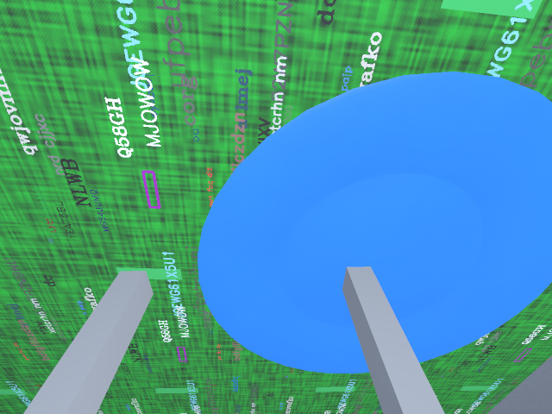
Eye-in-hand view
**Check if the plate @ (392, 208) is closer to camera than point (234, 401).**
Yes

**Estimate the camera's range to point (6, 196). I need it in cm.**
15.5 centimeters

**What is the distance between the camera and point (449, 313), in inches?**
8.6 inches

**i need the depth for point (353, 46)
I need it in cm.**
12.3 centimeters

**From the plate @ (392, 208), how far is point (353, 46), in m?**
0.096 meters

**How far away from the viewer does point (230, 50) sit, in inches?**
4.8 inches

